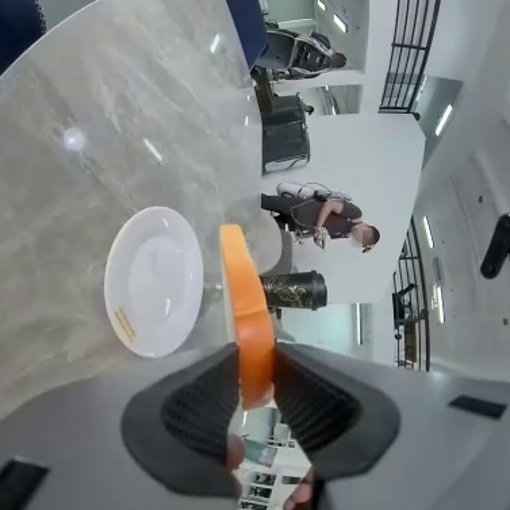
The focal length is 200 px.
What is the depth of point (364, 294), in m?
2.772
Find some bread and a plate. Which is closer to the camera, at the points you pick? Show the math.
Bread: pixel (249, 303), depth ≈ 10.8 cm
Plate: pixel (153, 279), depth ≈ 19.0 cm
Compare the depths: 10.8 < 19.0
Closer: bread
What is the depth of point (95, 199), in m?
0.132
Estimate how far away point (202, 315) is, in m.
0.297
